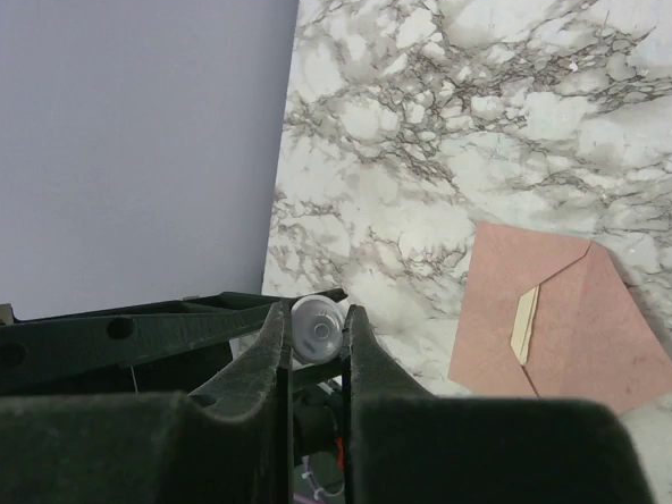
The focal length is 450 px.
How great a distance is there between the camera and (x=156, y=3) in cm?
62.5

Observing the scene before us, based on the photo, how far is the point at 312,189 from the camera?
26.02 inches

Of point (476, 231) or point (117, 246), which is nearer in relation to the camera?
point (476, 231)

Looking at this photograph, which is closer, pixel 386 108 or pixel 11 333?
pixel 11 333

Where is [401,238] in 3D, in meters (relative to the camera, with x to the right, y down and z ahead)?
(0.076, -0.015, 0.517)

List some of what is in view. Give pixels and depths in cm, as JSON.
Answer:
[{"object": "pale strip", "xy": [526, 320], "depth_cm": 39.2}]

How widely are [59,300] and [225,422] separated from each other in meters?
0.707

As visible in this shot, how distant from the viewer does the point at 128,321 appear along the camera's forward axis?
16.0 cm

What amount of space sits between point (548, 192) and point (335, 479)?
1.556ft

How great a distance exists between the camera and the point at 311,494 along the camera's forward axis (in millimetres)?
650

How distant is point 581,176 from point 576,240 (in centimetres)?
5.2

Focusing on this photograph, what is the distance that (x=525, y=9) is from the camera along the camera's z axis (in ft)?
1.306

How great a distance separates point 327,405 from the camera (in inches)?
23.72

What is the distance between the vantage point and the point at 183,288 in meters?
0.744

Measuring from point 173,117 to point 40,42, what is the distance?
7.01 inches

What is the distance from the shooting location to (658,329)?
31.4cm

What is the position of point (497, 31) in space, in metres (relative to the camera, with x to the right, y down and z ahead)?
(0.154, -0.210, 0.420)

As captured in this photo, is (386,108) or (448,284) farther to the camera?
(386,108)
